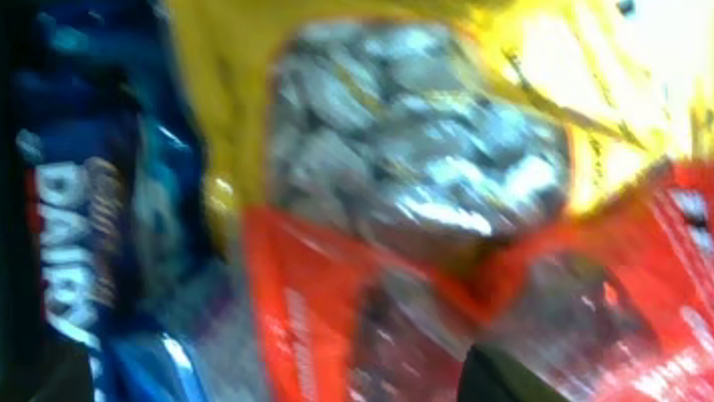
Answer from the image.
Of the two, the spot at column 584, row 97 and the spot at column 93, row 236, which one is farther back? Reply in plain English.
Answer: The spot at column 584, row 97 is further away.
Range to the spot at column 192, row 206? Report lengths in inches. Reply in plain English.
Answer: Depth: 6.5 inches.
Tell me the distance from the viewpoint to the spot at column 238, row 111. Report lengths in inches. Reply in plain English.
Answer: About 6.2 inches from the camera.
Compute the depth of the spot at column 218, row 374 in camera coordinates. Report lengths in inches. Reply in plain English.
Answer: It's about 5.7 inches away.
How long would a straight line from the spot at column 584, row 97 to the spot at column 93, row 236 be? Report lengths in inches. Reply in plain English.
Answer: About 5.0 inches.
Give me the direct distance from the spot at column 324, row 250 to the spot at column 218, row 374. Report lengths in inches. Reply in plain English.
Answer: Approximately 1.4 inches.
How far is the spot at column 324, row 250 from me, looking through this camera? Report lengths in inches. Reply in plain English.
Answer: Somewhere near 5.8 inches.
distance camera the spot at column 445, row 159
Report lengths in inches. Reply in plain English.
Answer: It's about 6.7 inches away.
